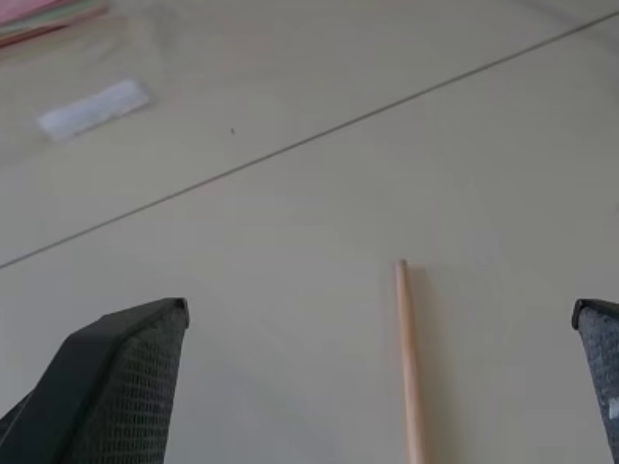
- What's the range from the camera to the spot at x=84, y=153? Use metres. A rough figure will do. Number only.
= 0.29
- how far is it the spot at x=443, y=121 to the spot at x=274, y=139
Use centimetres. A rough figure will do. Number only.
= 8
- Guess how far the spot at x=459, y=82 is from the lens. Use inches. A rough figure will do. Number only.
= 13
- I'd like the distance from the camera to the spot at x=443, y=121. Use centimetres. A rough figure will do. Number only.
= 31
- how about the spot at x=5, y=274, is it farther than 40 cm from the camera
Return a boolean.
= False
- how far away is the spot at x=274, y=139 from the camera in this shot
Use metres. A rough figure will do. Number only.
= 0.30
